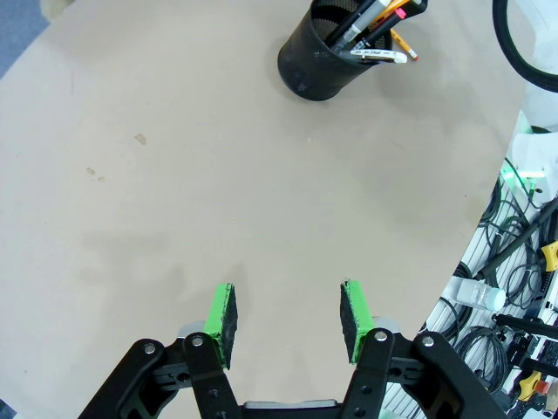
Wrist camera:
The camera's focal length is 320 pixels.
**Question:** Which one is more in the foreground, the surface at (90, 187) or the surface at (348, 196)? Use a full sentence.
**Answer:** Of the two, the surface at (90, 187) and the surface at (348, 196), the one nearest the camera is the surface at (90, 187).

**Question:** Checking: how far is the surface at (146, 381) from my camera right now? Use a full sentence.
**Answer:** The surface at (146, 381) appears at a camera distance of 0.089 metres.

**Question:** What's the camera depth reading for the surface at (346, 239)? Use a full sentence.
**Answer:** From the lens, the surface at (346, 239) is about 0.340 metres away.

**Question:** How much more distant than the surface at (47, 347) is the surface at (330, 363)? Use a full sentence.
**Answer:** The surface at (330, 363) is farther from the camera than the surface at (47, 347) by 0.091 metres.

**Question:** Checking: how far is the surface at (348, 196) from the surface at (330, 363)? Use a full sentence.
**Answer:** As the crow flies, the surface at (348, 196) to the surface at (330, 363) is 0.195 metres.

